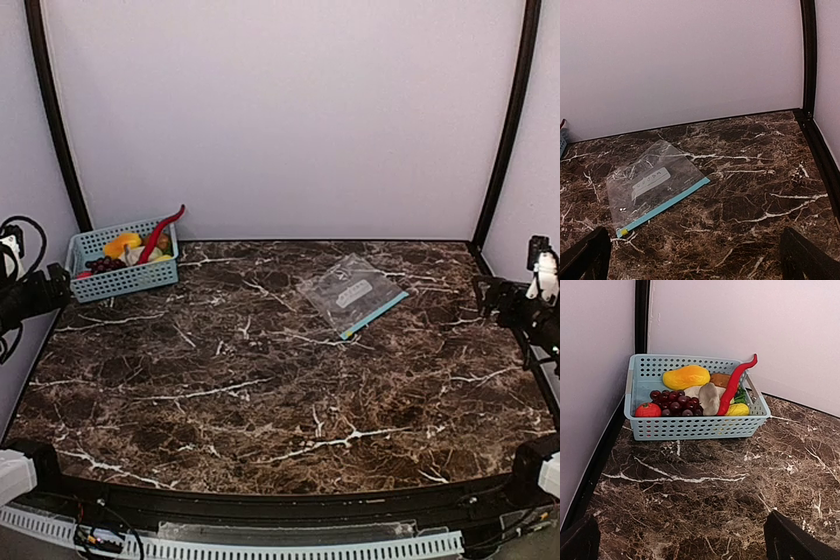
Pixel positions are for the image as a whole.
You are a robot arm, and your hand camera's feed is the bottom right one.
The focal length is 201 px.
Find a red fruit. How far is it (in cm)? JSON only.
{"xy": [648, 409], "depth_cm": 38.2}
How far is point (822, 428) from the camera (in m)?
0.507
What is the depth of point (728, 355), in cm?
53.0
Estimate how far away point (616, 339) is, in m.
0.408
